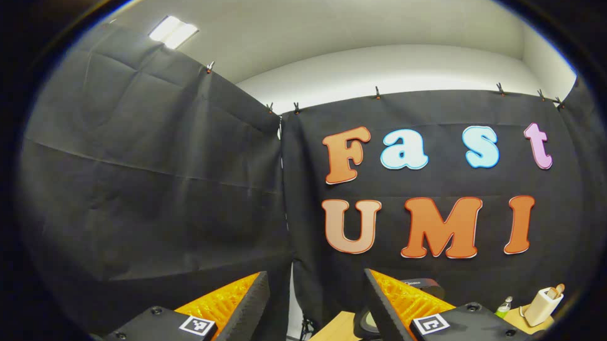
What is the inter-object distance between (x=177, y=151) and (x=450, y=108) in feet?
4.153

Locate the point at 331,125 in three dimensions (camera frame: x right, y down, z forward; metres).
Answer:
(0.168, -0.321, 1.190)

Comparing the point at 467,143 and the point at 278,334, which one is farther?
the point at 278,334

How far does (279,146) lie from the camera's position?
1.329 metres

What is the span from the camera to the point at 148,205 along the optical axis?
48.1 centimetres

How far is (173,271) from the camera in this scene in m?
0.472

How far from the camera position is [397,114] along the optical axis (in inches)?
37.68

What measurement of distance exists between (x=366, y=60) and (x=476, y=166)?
4.076 ft

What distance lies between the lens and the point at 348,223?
984 mm

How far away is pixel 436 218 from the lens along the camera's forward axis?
0.706 meters

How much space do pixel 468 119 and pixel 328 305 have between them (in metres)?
1.481

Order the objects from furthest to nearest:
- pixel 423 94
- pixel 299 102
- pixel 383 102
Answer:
1. pixel 299 102
2. pixel 383 102
3. pixel 423 94

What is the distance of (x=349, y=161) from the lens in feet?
3.460

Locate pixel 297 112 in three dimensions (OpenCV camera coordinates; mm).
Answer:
(-45, -475, 1379)

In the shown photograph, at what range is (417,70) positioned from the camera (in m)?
1.109

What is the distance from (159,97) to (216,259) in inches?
29.79

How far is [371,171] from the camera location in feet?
3.162

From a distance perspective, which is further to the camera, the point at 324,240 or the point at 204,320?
the point at 324,240

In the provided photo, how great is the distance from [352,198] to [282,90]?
1.333m

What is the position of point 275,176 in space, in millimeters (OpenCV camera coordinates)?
(-170, 42, 1205)

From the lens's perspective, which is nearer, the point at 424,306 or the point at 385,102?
the point at 424,306

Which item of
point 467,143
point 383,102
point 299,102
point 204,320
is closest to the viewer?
point 204,320

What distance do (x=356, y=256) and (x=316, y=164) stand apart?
0.634 m
